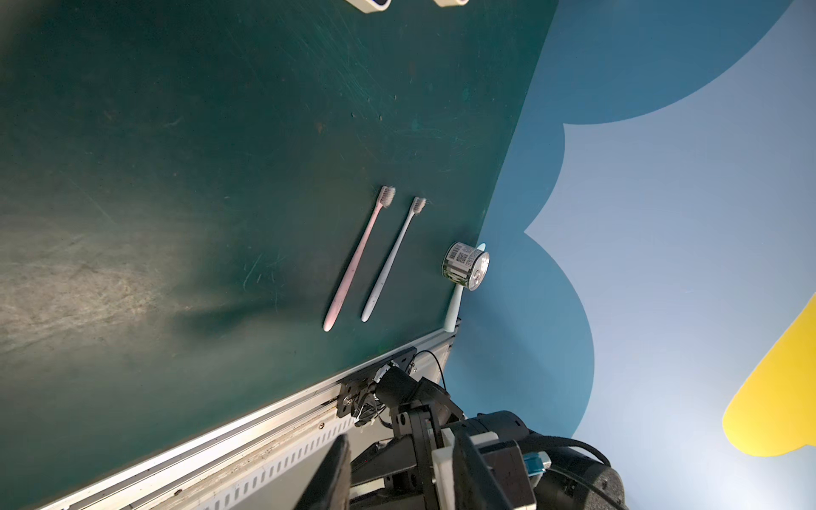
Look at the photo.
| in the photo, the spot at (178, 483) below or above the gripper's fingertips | below |
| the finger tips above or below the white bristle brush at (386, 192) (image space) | below |
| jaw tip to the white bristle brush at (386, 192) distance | 290 millimetres |
